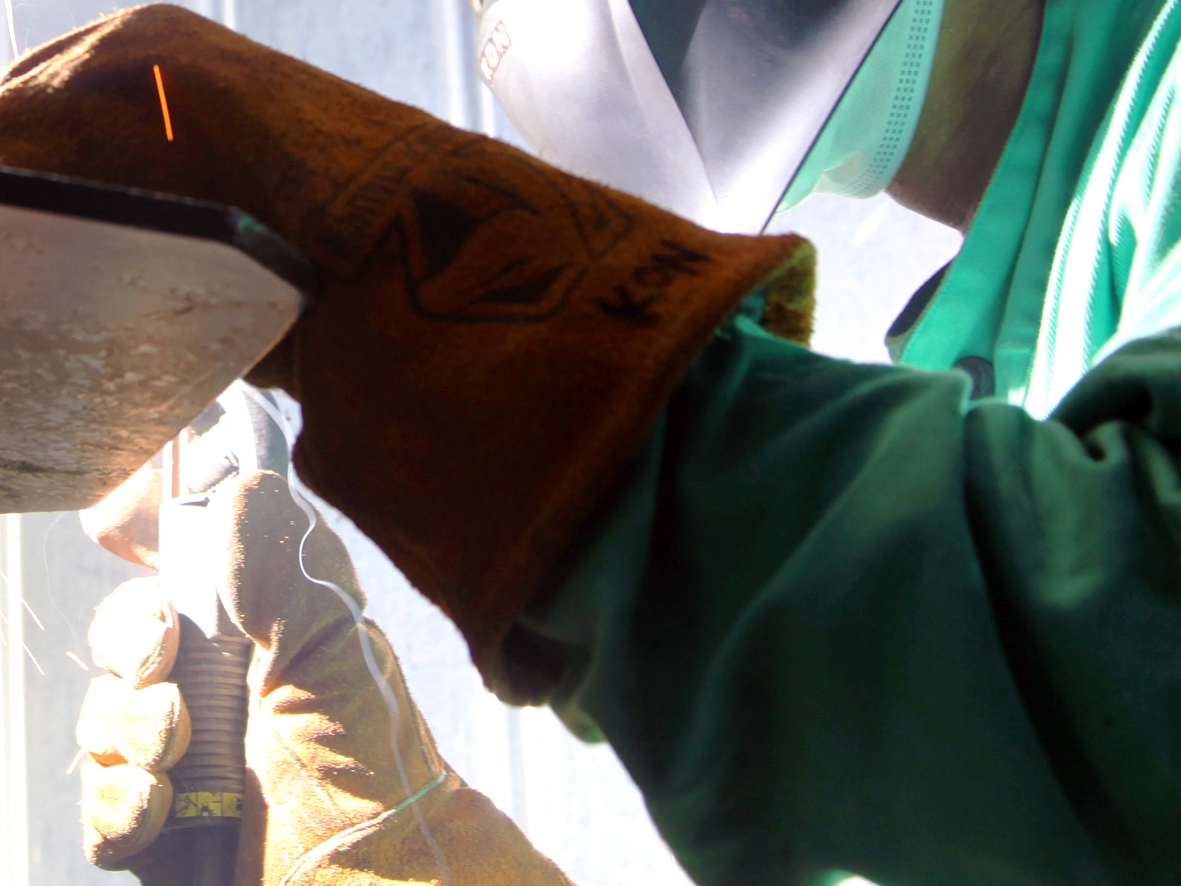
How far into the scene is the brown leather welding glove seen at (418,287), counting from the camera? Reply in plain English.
From the lens, the brown leather welding glove seen at (418,287) is about 78.3 cm away.
